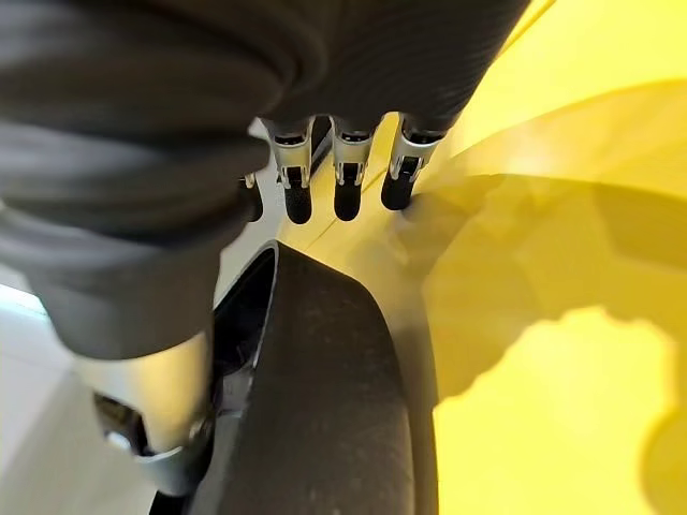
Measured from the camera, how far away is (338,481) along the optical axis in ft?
0.25

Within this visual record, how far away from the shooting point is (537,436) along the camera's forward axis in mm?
75

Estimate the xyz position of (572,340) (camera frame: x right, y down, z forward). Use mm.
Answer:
(55, 15, 76)

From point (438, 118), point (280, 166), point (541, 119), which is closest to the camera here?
point (438, 118)

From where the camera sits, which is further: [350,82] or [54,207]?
[350,82]

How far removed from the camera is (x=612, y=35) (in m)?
0.10

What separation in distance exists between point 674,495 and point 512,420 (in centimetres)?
3.0

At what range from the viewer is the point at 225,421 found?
0.311 ft

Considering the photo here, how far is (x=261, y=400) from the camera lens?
3.09 inches

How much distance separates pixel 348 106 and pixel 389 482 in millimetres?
88

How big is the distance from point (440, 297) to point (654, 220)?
0.193 feet

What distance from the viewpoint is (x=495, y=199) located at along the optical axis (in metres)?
0.11

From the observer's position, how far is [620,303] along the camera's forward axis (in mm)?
71

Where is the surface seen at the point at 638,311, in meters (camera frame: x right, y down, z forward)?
(0.062, 0.008, 0.067)

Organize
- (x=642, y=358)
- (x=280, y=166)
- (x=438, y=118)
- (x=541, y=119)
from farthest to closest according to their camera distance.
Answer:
(x=280, y=166) > (x=541, y=119) > (x=438, y=118) > (x=642, y=358)

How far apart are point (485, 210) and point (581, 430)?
0.07 m

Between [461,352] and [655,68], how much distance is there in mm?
87

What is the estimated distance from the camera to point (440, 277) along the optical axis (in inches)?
4.80

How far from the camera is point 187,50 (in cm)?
3.9

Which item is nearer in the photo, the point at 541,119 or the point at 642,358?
the point at 642,358

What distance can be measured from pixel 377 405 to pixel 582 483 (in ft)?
0.15

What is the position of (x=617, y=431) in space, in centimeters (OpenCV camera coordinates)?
(5.5, 3.0, 6.4)

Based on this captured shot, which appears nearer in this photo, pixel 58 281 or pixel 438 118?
pixel 58 281
